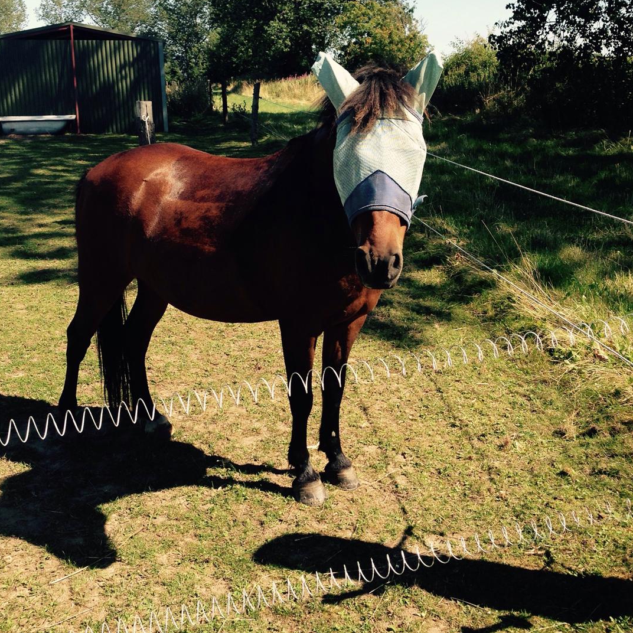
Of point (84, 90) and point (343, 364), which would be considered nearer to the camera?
point (343, 364)

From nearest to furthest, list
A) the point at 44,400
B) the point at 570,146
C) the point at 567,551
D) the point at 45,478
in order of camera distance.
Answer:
1. the point at 567,551
2. the point at 45,478
3. the point at 44,400
4. the point at 570,146

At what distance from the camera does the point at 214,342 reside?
6.08 m

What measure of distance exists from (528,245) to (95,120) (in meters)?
17.3

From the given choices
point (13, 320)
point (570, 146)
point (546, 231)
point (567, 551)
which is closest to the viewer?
point (567, 551)

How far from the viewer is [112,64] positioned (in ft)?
66.9

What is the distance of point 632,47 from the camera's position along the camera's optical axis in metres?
12.0

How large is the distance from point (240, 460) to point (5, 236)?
697 centimetres

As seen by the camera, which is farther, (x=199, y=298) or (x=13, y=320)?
(x=13, y=320)

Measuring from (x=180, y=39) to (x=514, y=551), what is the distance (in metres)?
64.3

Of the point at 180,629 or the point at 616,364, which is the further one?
the point at 616,364

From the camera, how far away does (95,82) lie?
20.3 meters

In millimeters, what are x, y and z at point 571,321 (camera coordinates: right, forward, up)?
(2336, 5692, -47)

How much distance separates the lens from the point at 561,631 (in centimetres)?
276

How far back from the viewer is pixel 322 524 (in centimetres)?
352

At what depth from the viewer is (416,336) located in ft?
20.0

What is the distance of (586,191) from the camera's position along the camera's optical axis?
29.3 ft

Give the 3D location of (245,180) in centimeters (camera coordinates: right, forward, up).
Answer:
(-43, 374, 82)

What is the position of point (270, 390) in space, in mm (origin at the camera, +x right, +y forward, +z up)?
(-378, 5133, -614)

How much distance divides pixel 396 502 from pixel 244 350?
259cm

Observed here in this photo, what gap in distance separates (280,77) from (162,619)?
2650 cm

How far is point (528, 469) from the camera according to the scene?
158 inches

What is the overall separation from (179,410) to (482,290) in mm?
3579
